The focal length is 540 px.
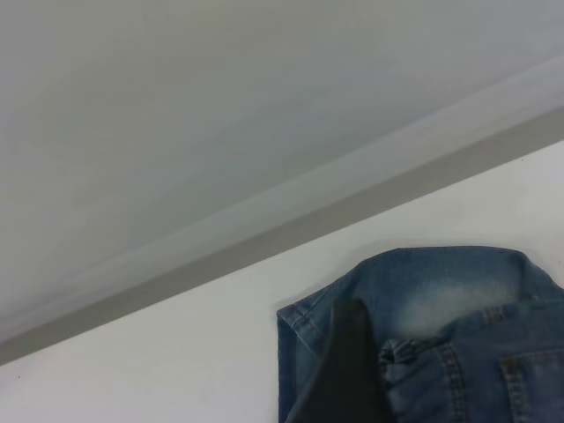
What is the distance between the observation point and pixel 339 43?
15.18 inches

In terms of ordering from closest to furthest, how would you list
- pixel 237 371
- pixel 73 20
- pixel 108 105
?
1. pixel 73 20
2. pixel 108 105
3. pixel 237 371

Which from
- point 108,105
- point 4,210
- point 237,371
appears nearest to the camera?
point 108,105

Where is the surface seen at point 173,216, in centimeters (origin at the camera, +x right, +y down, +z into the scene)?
(-11.1, -0.1, 52.2)

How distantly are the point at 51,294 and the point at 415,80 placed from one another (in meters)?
0.43

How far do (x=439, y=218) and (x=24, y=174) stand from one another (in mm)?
369

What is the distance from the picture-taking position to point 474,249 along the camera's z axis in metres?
0.51

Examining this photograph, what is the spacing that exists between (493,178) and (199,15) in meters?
0.35

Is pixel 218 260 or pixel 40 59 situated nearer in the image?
pixel 40 59

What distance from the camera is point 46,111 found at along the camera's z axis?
13.73 inches

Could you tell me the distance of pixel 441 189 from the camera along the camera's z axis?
0.55 m

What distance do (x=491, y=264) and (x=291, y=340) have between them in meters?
0.20

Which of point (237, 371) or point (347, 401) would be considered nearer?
point (347, 401)

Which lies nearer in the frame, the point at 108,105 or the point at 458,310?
the point at 108,105

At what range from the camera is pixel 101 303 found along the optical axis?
60.0cm

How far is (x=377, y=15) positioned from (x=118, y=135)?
0.20 metres

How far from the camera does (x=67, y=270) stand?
1.788 feet

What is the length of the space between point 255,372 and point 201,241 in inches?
5.99

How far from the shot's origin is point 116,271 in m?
0.58

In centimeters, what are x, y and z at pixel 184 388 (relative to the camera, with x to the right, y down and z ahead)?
(-10.0, 16.5, 52.6)

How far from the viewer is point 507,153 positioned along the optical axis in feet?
1.86

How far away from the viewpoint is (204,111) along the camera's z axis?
0.40m

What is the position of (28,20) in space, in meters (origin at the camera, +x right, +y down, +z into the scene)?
(-0.133, -0.102, 0.280)
